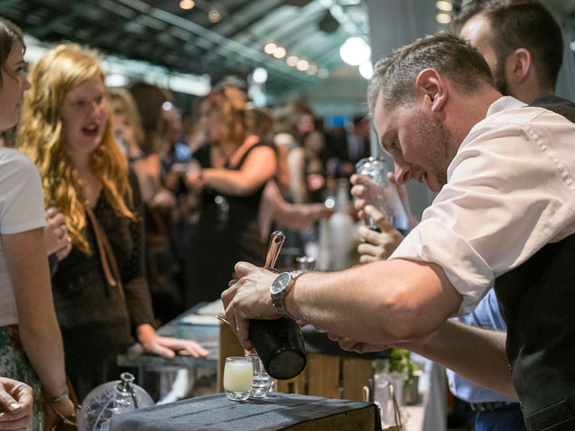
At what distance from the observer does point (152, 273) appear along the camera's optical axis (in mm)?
4915

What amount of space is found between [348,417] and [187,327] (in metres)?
1.68

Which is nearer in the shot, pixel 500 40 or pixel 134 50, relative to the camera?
pixel 500 40

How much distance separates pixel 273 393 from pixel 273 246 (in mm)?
294

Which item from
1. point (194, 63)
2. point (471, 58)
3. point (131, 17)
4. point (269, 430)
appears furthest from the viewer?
point (194, 63)

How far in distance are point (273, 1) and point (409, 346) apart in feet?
23.6

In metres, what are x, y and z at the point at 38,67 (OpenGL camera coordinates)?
(-0.85, 0.51, -2.63)

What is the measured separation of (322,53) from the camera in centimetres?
2573

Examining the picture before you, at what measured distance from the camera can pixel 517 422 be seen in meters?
2.11

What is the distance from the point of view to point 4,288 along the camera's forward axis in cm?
183

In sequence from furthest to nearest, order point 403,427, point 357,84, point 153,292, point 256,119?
1. point 357,84
2. point 256,119
3. point 153,292
4. point 403,427

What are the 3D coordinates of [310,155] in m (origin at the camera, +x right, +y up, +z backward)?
(0.28, 0.73, -9.24)

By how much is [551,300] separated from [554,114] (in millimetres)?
328

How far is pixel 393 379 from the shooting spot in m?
2.48

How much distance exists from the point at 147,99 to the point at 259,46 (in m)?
13.6

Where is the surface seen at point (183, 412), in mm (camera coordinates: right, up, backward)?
(-179, -339, -1315)

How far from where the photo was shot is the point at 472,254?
1217 mm

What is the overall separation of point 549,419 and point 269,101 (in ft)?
95.7

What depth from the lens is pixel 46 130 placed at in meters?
2.59

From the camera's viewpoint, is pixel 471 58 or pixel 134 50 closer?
pixel 471 58

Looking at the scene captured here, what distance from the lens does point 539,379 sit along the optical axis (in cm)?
135

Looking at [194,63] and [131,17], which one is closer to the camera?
[131,17]

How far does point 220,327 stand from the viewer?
1993 mm
